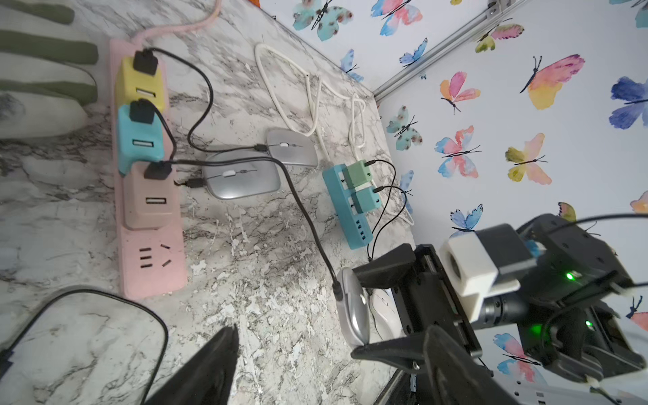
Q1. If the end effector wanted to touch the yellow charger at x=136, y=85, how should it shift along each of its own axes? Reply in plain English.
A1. 150 millimeters to the left, 87 millimeters up and 137 millimeters forward, relative to the hand.

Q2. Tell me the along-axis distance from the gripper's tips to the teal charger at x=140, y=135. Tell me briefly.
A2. Still 114 millimeters.

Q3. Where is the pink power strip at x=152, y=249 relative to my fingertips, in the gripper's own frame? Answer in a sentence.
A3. Measured from the fingertips in the gripper's frame, the pink power strip at x=152, y=249 lies 151 millimeters to the left, 31 millimeters down and 97 millimeters forward.

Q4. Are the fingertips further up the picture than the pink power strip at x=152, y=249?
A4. No.

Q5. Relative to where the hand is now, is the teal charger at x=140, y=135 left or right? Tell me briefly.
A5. From what I can see, left.

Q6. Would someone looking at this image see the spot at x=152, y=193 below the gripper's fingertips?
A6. No.

